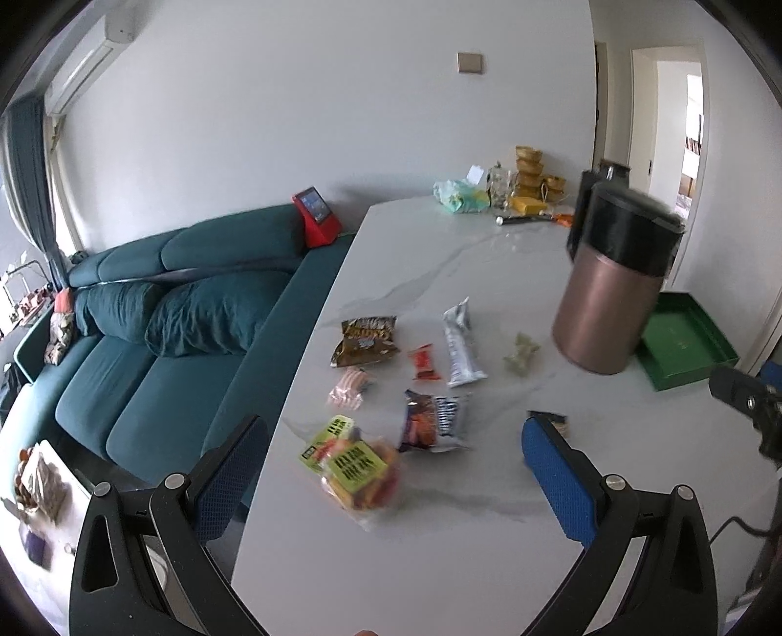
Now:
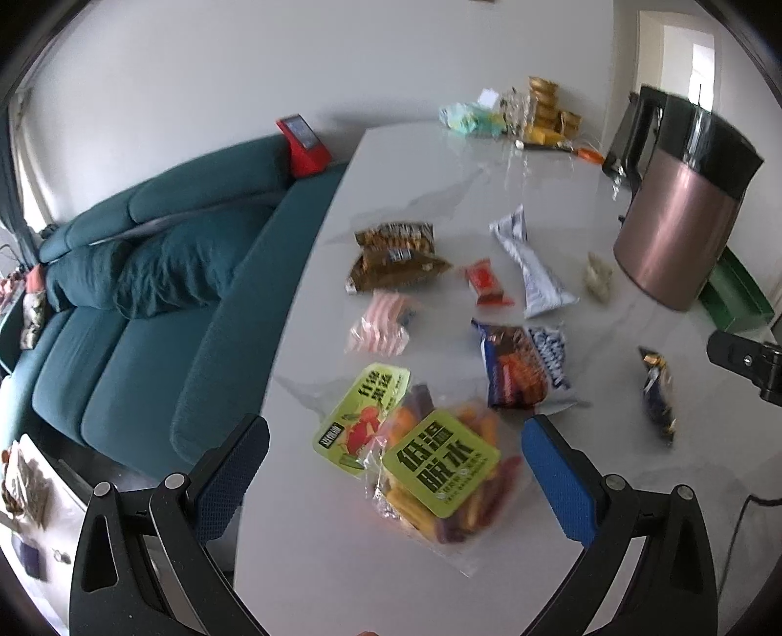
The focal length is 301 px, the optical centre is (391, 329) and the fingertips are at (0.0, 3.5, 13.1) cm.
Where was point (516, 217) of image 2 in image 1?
[460, 308]
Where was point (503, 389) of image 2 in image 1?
[409, 434]
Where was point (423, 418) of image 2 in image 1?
[352, 445]
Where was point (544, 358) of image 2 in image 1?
[439, 417]
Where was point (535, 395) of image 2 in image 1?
[429, 439]
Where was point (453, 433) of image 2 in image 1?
[364, 453]
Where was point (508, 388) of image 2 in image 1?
[413, 434]
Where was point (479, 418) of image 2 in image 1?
[383, 448]
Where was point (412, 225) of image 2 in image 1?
[379, 319]
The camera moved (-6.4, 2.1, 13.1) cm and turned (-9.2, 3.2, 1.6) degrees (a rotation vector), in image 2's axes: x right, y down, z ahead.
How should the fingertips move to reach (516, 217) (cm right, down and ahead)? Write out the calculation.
In image 1: (460, 308)
Lens distortion: too large to triangulate
Depth: about 29.8 cm
Right of the camera: about 13.9 cm
Down from the camera: about -12.5 cm
Offset = (right, down, depth) - fingertips = (13.9, -12.5, 29.8) - (0.0, 3.5, 13.1) = (13.9, -16.0, 16.7) cm
Is that point where the fingertips would close? no
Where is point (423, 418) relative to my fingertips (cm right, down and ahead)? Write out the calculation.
In image 1: (352, 445)
Lens distortion: too large to triangulate
Depth: about 13.8 cm
Right of the camera = (x - centre x) * depth / focal length = (423 - 391) * 13.8 / 301 = 1.5 cm
Down from the camera = (y - centre y) * depth / focal length = (418 - 329) * 13.8 / 301 = 4.1 cm
Offset = (right, down, depth) - fingertips = (1.5, 4.1, 13.8) - (0.0, 3.5, 13.1) = (1.5, 0.6, 0.7) cm
Is that point where the fingertips would close? maybe
